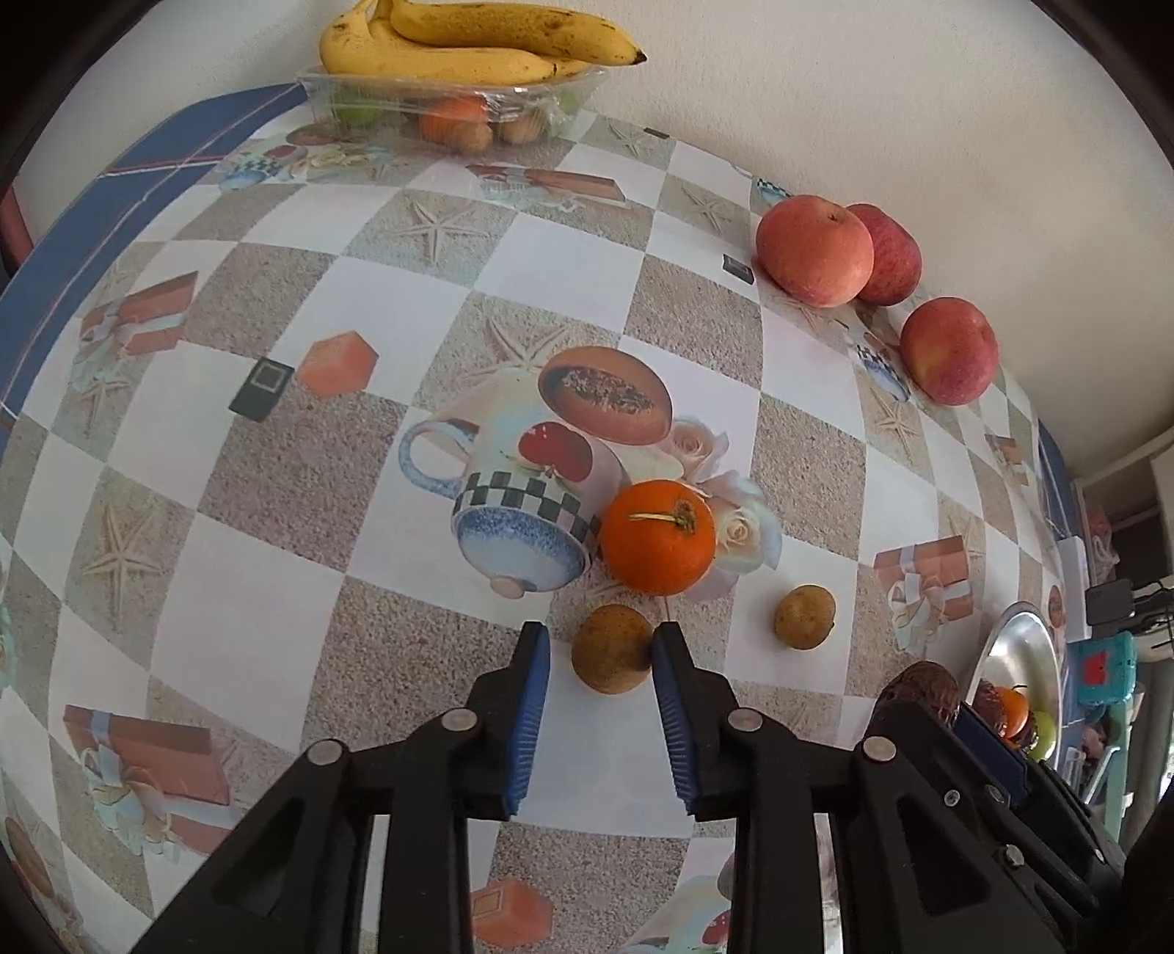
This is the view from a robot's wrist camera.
**Roughly how far is the small brown round fruit seen at x=612, y=649 from the mandarin seen at x=657, y=536 in the actual scene?**
~1.3 in

**To pick up the mandarin seen at x=657, y=536, how wide is it across?**
~1.4 in

**Distance of the small brown round fruit seen at x=612, y=649 from the lens?**
~4.8 in

